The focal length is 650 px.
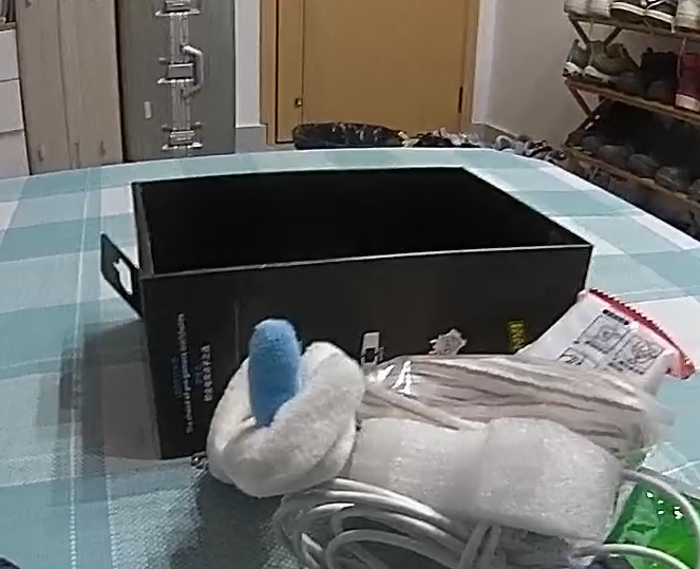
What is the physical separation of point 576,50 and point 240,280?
1.90 meters

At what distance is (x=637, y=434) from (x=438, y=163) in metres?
0.53

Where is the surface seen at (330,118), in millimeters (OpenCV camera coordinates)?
(-71, -680, 2599)

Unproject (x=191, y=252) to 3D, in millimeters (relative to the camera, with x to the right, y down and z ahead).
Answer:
(-78, -17, 316)

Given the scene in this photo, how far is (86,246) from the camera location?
414 mm

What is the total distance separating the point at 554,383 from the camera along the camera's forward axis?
0.550 feet

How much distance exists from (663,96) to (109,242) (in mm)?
1668

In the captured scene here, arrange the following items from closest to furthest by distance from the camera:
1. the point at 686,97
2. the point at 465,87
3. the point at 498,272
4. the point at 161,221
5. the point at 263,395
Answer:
the point at 263,395
the point at 498,272
the point at 161,221
the point at 686,97
the point at 465,87

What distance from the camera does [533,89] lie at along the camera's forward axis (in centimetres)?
243.7

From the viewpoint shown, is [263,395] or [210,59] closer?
[263,395]

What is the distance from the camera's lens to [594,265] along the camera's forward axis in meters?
0.44

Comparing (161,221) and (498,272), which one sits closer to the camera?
(498,272)

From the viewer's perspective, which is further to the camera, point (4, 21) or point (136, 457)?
point (4, 21)

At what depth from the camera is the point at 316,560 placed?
0.555ft

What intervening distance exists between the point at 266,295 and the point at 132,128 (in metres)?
1.83

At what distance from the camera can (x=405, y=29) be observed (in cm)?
253.3

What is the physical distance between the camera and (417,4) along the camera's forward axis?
2.50 metres

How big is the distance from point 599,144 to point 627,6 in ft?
1.44

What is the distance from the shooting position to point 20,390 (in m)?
0.26

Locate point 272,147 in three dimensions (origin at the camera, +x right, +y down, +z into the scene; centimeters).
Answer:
(-29.9, -55.1, 253.8)

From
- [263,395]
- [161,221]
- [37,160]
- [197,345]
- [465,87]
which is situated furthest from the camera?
[465,87]

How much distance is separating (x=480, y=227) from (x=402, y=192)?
0.151ft

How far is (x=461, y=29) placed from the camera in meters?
2.61
